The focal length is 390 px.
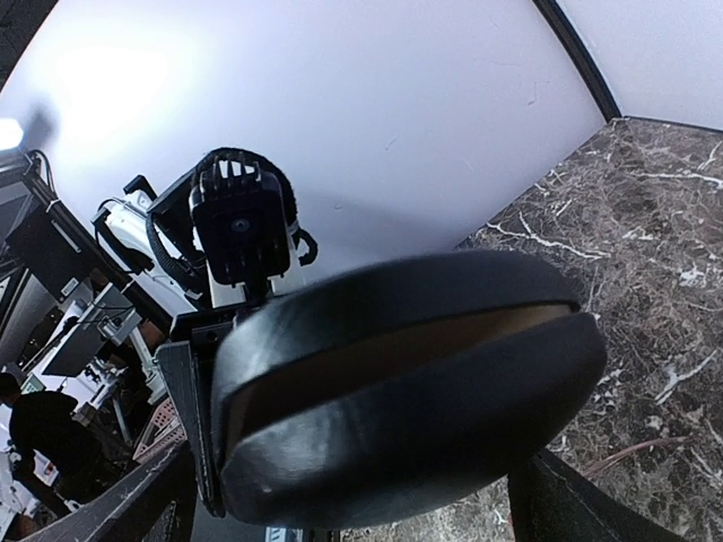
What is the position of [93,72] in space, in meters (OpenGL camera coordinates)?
(-0.496, 0.383, -0.563)

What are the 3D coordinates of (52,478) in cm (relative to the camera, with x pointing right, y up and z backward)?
(-216.7, -149.7, -195.1)

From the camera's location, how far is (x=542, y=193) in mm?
603

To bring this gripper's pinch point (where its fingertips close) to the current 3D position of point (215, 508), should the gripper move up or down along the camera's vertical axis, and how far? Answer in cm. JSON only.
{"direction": "down", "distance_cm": 3.7}

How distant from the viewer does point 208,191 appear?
0.14 m

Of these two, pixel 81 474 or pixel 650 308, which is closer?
pixel 650 308

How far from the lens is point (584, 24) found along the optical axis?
51.6 cm

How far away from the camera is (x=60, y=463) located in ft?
6.66

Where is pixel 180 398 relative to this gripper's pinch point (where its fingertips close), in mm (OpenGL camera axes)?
(-72, -1, -53)

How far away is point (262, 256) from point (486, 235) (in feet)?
1.81

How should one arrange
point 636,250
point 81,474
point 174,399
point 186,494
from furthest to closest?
point 81,474 > point 636,250 > point 174,399 > point 186,494

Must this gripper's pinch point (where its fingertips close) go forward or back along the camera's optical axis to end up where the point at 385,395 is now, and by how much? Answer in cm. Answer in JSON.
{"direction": "back", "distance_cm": 4.8}

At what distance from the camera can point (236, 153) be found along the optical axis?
0.15 m

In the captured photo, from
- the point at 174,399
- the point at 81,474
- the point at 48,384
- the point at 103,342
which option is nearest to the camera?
the point at 174,399

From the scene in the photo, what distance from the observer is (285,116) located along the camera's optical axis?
2.085ft

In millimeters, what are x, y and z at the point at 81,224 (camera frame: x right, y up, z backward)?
(-584, 103, -697)

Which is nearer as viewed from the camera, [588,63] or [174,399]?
[174,399]

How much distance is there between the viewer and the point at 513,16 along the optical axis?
0.57 m

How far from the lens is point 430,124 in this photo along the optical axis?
65.0 centimetres

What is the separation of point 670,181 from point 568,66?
1.203ft

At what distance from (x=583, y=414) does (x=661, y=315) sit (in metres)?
0.12

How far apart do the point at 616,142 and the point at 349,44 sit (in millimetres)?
493

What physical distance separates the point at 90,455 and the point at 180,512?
10.331 feet

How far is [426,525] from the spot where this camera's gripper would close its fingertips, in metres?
0.29

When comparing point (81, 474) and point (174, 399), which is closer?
point (174, 399)

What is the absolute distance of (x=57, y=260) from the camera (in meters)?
0.77

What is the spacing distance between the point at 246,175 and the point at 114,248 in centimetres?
41.5
